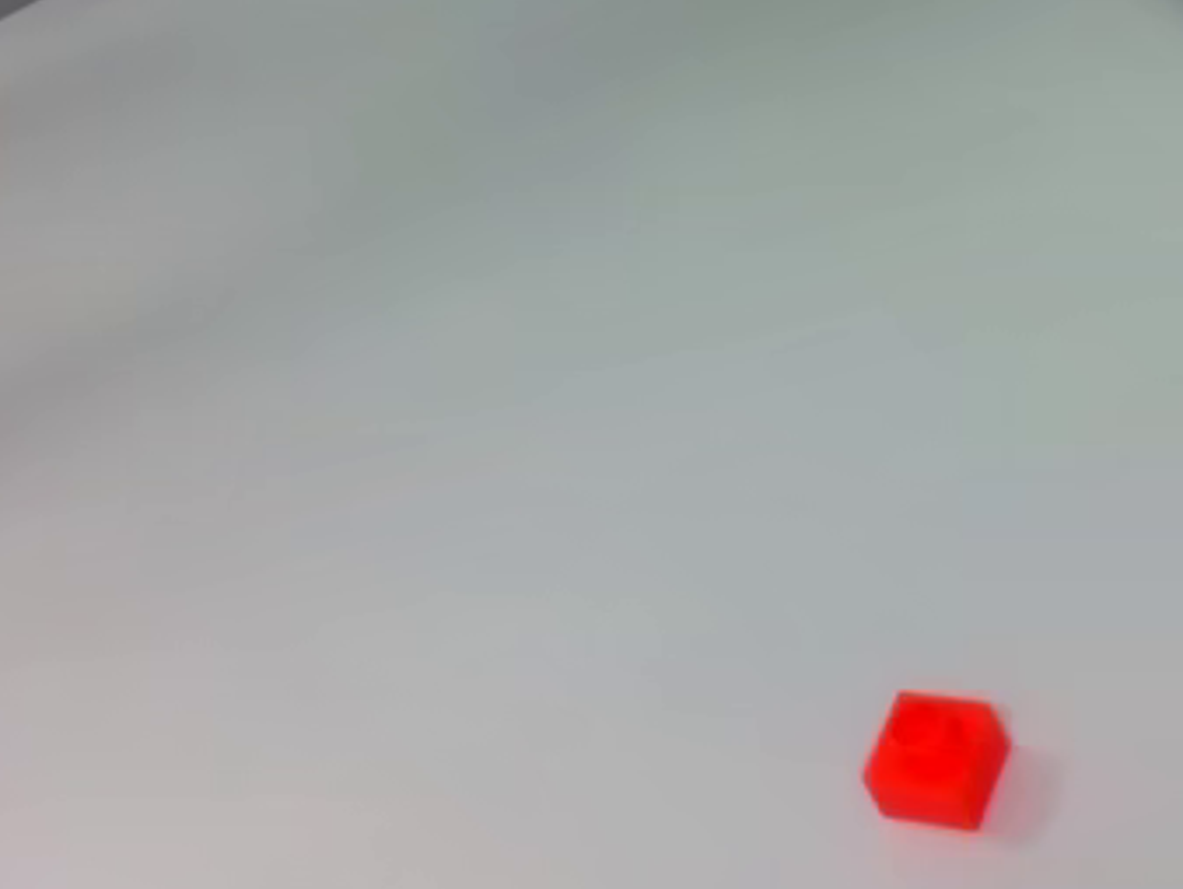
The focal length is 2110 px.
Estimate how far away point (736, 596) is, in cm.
35.3
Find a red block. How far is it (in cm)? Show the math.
Location: (936, 761)
Endpoints: (869, 749), (1007, 772)
Size in the image = √((1007 - 869)² + (772 - 749)²) = 140 px
True size ≈ 2.0 cm
Distance = focal length · true size / size in the image = 2110 · 2.0 / 140 = 30.1 cm
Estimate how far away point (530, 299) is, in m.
0.442
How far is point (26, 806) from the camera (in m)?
0.378
